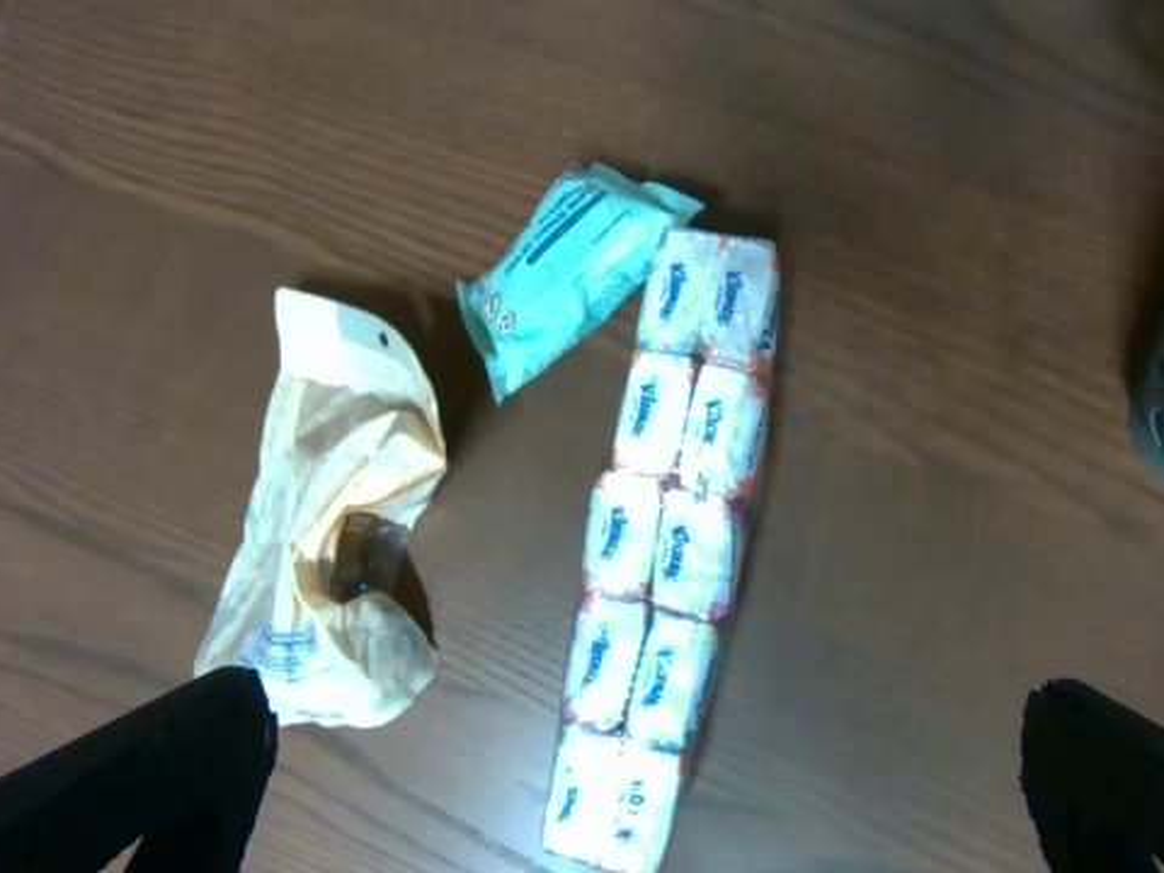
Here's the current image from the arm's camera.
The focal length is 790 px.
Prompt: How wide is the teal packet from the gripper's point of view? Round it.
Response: about 6 cm

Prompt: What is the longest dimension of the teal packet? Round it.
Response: about 11 cm

